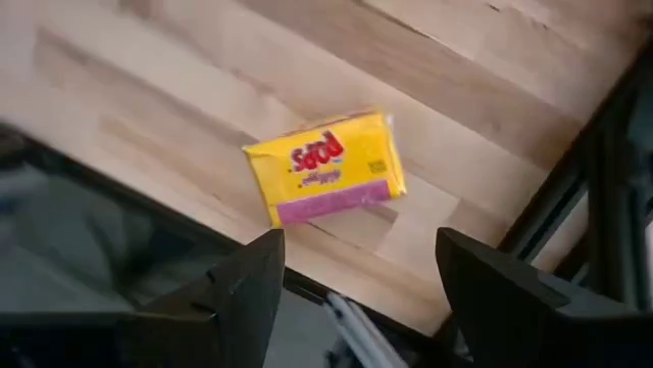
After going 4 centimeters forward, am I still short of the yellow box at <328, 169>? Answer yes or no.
Yes.

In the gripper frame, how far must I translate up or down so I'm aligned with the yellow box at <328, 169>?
0.7 centimeters up.

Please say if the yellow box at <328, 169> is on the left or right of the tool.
Left.

